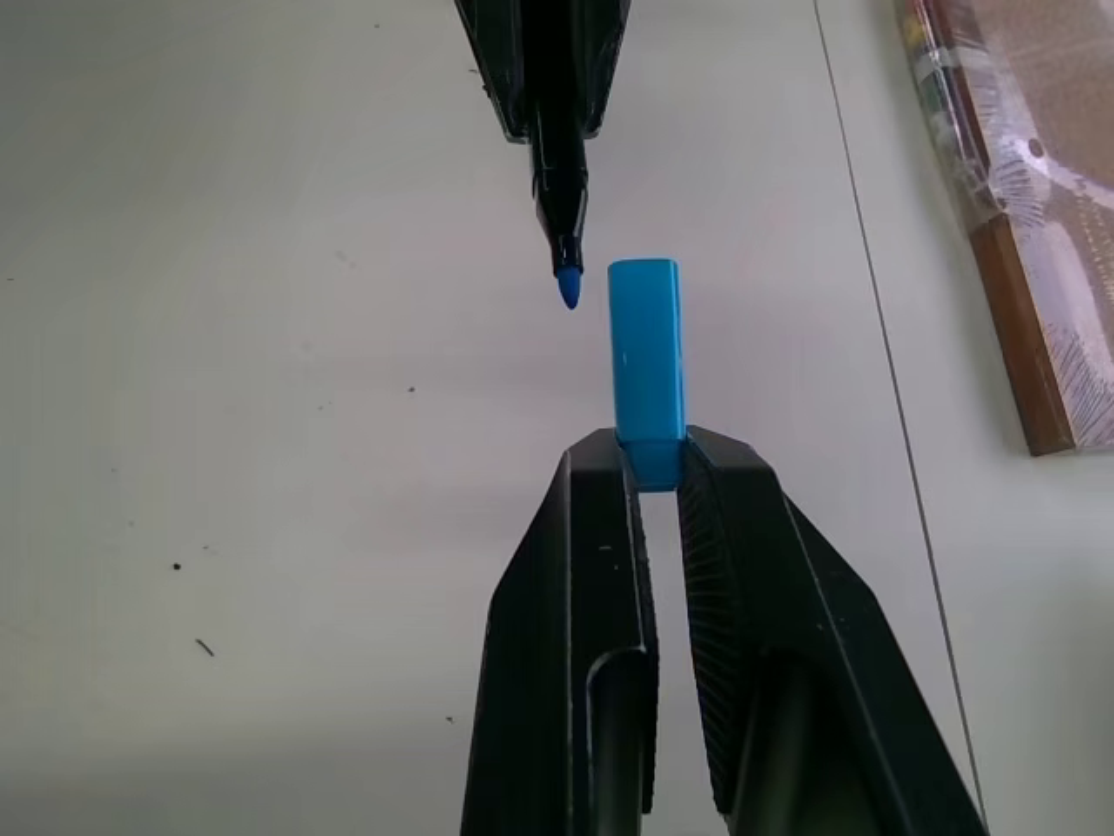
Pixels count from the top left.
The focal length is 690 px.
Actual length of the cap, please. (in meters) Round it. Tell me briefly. Estimated 0.03 m.
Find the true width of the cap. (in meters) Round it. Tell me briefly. 0.01 m wide.
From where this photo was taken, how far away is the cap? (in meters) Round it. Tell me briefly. Somewhere near 0.10 m.
